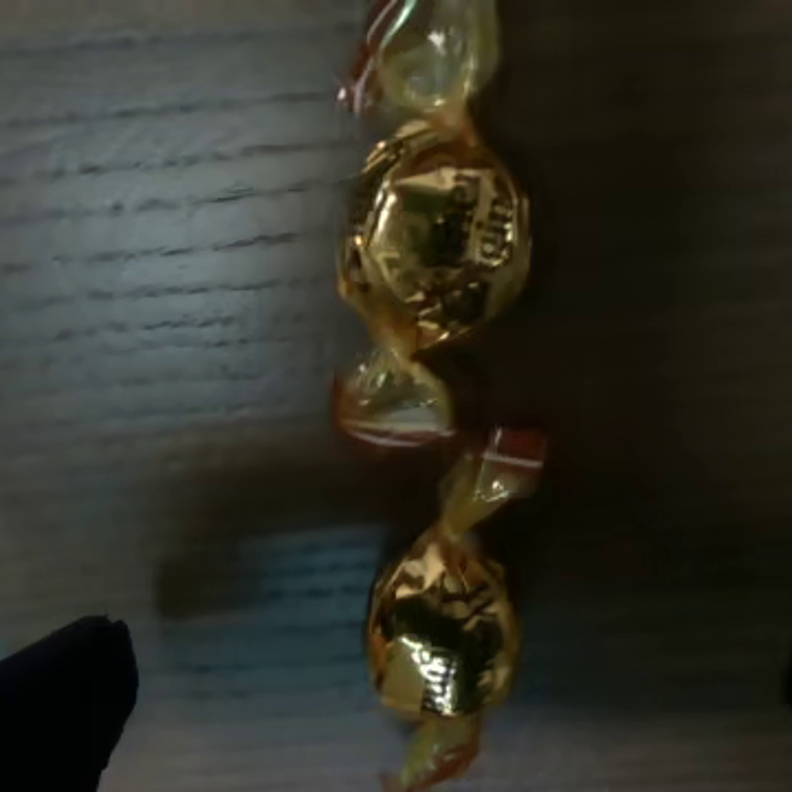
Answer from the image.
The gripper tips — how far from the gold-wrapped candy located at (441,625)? 0.2 in
